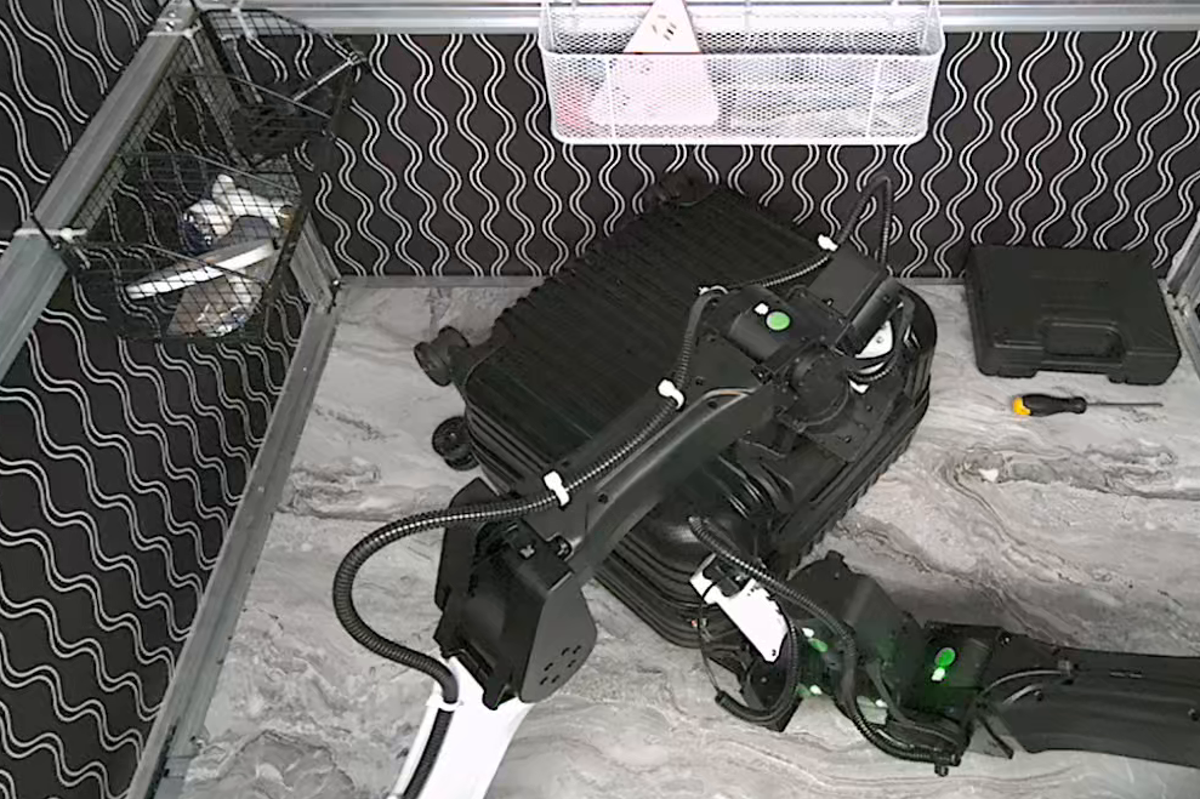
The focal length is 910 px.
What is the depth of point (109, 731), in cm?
83.3
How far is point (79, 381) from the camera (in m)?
0.793
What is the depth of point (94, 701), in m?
0.808
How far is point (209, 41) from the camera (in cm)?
93.8
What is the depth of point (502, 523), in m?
0.567
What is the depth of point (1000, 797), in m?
0.825
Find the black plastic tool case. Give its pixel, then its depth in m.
(1088, 312), 1.126 m
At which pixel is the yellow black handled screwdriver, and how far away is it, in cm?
(1027, 404), 107.7 cm
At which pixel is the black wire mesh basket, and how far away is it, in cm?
(188, 218), 85.5 cm
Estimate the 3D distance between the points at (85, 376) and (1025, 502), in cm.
94.3
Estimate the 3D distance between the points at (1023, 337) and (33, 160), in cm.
100.2
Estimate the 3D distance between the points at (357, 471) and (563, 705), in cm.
37.3
